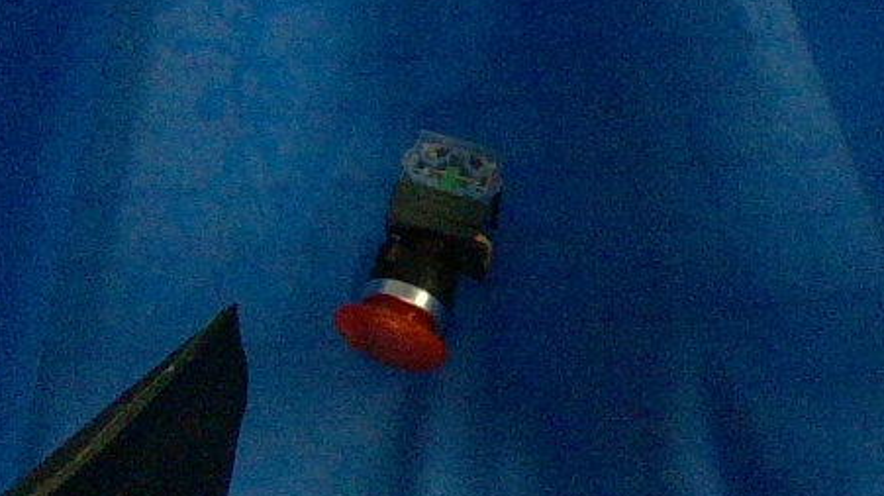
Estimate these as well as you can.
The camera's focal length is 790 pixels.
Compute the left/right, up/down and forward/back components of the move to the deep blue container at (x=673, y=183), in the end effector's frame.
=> right by 6.4cm / down by 9.2cm / forward by 19.6cm
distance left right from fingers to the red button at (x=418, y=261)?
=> left by 3.2cm
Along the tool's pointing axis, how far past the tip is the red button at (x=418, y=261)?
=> 13.4cm
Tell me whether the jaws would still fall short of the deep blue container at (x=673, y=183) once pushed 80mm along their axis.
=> yep
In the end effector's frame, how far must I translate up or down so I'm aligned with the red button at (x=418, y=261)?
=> down by 8.4cm
